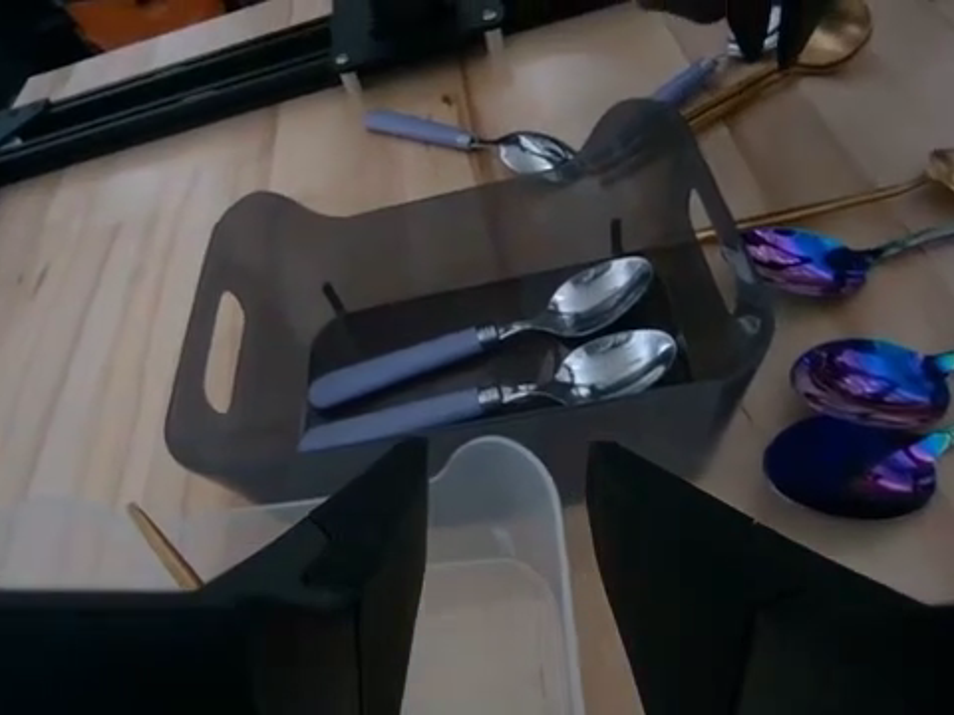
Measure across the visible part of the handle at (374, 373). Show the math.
True size ≈ 8.5 cm
Endpoints: (308, 397), (480, 336)
Size in pixels = sqrt((480 - 308)^2 + (397 - 336)^2) = 182 px
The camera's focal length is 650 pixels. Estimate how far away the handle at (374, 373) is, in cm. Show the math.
Distance = focal length * true size / size in pixels = 650 * 8.5 / 182 = 30.4 cm
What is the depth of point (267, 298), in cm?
29.5
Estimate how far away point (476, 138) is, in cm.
39.2
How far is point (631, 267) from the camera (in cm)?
27.7
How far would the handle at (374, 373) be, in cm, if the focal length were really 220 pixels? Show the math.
Distance = focal length * true size / size in pixels = 220 * 8.5 / 182 = 10.3 cm
